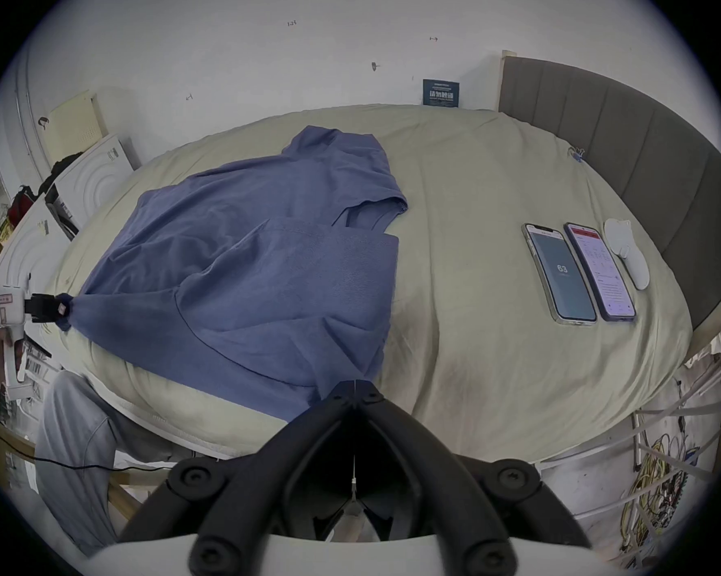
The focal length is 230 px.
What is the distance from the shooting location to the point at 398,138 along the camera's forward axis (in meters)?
0.429

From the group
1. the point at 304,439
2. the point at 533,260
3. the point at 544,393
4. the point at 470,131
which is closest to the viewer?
the point at 304,439

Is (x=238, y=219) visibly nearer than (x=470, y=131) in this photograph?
Yes

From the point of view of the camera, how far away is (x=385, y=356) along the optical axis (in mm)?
175

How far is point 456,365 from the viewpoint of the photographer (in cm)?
16.5

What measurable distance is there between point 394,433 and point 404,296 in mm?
147

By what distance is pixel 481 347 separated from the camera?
17.1 centimetres

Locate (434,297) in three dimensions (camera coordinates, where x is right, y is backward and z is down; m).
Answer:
(0.067, -0.202, 0.009)

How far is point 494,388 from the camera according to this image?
15.2cm

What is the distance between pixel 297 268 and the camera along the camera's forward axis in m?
0.213

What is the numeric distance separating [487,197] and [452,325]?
0.225m

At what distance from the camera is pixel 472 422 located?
0.139 metres

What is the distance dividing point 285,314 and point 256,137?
2.251 ft

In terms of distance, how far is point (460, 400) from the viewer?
150 millimetres

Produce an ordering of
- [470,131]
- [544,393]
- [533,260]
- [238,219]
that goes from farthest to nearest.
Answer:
[470,131], [238,219], [533,260], [544,393]

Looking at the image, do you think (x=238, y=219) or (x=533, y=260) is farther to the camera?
(x=238, y=219)

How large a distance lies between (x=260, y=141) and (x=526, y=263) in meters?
0.686

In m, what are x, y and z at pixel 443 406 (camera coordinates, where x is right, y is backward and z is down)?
(0.062, -0.149, 0.088)

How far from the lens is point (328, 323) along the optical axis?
174 millimetres

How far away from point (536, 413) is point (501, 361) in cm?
5.7

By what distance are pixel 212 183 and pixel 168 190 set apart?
0.200m

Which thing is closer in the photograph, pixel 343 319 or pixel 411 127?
pixel 343 319

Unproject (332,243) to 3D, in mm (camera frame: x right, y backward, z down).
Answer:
(-28, -229, -45)
